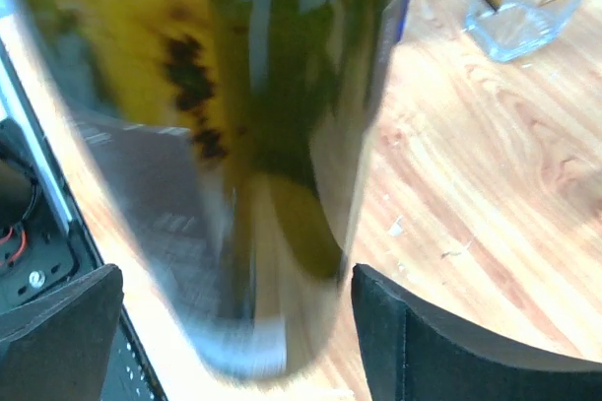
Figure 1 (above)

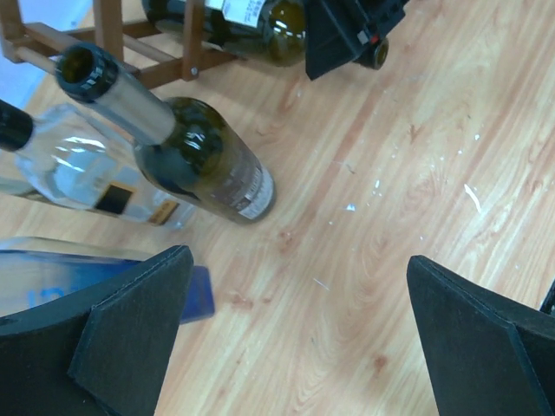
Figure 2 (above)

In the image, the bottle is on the left.
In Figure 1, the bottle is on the right.
